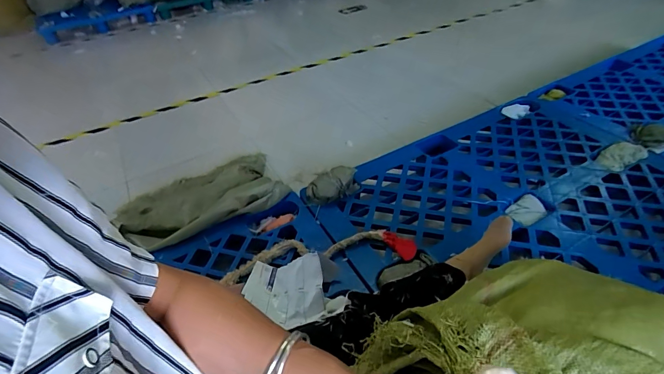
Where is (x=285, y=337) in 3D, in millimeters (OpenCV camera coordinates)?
(-44, 143, 341)

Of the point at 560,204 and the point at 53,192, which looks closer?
the point at 53,192

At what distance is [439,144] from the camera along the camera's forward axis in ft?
4.78

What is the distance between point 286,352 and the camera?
0.33m

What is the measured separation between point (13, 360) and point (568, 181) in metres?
1.48

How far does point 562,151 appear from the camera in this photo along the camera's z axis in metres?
1.38

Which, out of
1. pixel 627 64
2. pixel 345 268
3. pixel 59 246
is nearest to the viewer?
pixel 59 246

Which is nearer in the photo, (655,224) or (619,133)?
(655,224)

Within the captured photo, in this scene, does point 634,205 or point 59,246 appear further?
point 634,205

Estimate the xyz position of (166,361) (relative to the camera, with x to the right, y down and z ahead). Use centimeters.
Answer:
(-14.4, 15.2, 31.2)

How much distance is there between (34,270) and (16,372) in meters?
0.06

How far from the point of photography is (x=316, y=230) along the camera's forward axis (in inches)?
45.68

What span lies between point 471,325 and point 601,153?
1.29 meters

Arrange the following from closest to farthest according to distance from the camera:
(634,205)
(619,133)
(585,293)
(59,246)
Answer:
(59,246) < (585,293) < (634,205) < (619,133)

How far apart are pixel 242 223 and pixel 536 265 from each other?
3.001 feet

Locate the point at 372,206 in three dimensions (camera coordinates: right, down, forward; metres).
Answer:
(0.139, 0.068, 1.245)

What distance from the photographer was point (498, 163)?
135.4 cm

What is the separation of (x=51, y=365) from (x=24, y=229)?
0.264 ft

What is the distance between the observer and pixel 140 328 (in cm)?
29.1

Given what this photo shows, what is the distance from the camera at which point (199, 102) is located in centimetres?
222.3

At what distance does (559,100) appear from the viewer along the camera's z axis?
163.9cm

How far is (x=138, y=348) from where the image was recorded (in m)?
0.29

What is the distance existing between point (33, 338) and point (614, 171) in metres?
1.63
